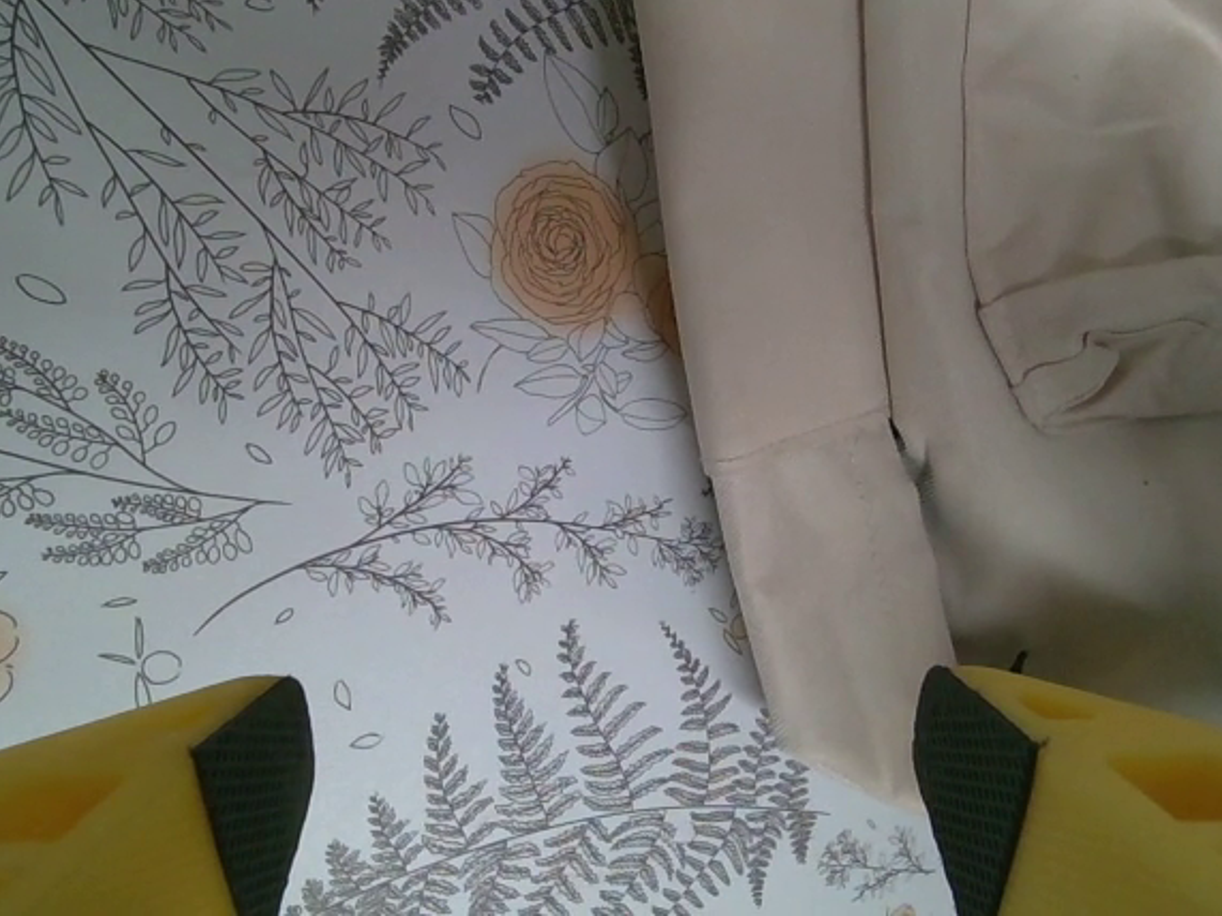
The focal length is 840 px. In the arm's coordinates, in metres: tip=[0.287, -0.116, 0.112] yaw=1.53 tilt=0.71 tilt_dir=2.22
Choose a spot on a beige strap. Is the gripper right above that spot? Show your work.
Beige strap: pixel (805, 531)
Where the gripper would land: (356, 560)
Offset right in the image ≈ 0.112 m
Offset up in the image ≈ -0.003 m
Image right, in the arm's axes = (cos(yaw), sin(yaw)) = (cos(1.53), sin(1.53)) = (0.041, 0.999)
Image up, in the arm's axes = (-sin(yaw), cos(yaw)) = (-0.999, 0.041)
Move = offset right × image right + offset up × image up = 0.112 × (0.041, 0.999) + (-0.003) × (-0.999, 0.041) = (0.008, 0.112) m
Goal = tip + move = (0.287, -0.116) + (0.008, 0.112) = (0.295, -0.004) m
Distance to move = √(0.008² + 0.112²) = 0.112 m
Lined up (within 0.02 m)? 0.112 ≥ 0.02, so no
